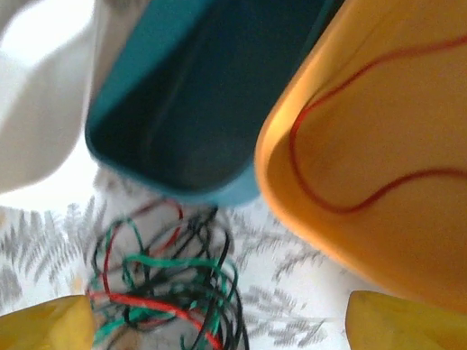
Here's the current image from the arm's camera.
In 3D, how far are the fingertips from the orange bin at column 378, row 157?
Answer: 18.5 cm in a straight line.
In 3D, how far are the fingertips from the teal bin at column 227, row 29?
Answer: 30.6 cm in a straight line.
